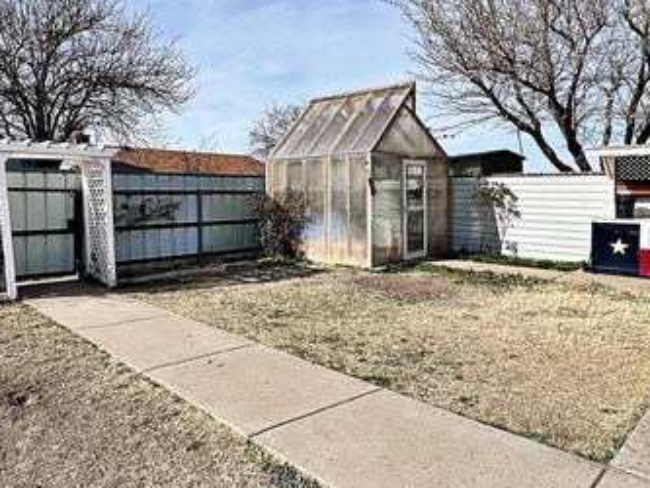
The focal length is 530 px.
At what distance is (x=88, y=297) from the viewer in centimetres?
761

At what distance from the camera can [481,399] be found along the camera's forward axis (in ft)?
13.3

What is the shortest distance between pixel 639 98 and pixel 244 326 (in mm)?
12430

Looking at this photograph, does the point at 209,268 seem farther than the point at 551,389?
Yes

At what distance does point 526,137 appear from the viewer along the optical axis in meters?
15.5

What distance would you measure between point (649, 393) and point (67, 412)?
4.23 m

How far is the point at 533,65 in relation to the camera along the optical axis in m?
13.7

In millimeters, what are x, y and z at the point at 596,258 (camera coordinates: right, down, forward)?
(4844, 221, 9995)

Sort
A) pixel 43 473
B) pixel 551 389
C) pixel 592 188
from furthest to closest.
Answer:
pixel 592 188, pixel 551 389, pixel 43 473

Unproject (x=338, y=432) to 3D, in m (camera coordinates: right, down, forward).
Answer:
(0.07, 1.16, 3.42)

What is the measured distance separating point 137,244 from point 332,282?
3.99 m

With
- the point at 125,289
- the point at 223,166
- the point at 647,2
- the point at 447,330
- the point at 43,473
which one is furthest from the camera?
the point at 223,166

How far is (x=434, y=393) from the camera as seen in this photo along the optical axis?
4.15 meters

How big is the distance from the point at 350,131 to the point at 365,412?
790cm

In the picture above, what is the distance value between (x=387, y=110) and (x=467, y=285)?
155 inches

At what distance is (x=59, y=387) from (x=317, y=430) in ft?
7.09

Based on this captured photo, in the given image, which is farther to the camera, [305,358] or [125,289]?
[125,289]

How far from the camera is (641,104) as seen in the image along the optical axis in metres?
13.9

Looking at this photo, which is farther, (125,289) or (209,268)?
(209,268)

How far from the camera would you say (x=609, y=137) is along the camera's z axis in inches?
567

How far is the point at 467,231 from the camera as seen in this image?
12.3 metres

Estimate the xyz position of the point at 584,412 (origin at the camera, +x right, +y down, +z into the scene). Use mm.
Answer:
(1747, 1130, 3833)

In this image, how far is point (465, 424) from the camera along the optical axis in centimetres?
356
